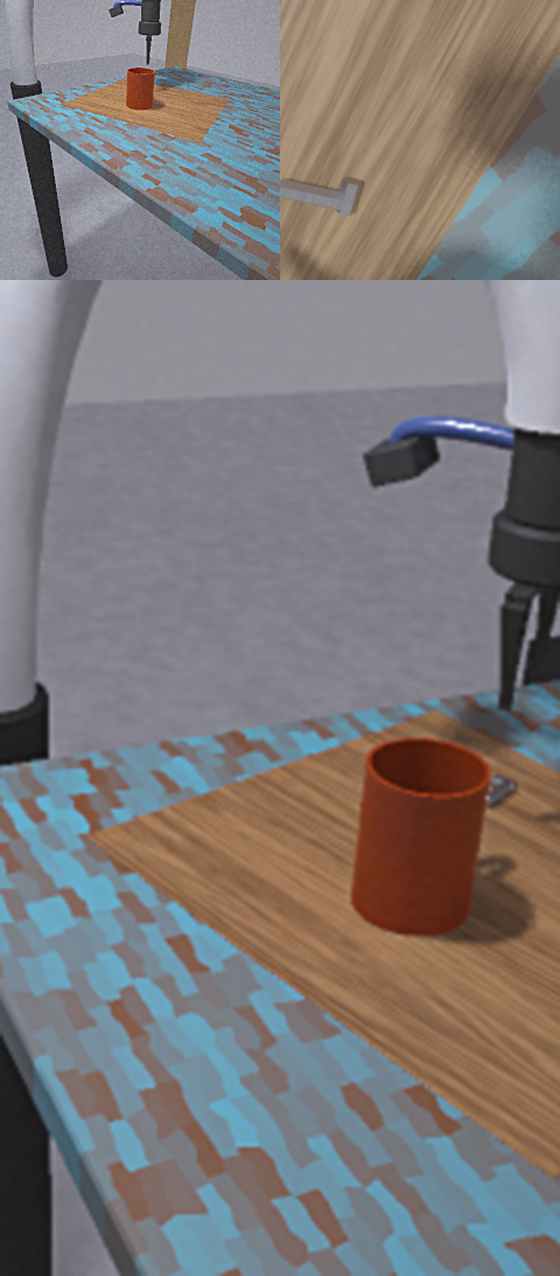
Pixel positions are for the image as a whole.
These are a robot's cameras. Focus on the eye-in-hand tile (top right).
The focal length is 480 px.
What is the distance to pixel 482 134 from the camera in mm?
237

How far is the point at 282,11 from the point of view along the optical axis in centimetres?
20.3

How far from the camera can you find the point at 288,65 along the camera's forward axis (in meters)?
0.210

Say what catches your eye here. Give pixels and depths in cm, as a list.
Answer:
- hex key (323, 194): 22.3 cm

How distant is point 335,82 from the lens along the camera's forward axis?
21.6cm

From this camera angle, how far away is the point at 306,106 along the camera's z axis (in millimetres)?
217
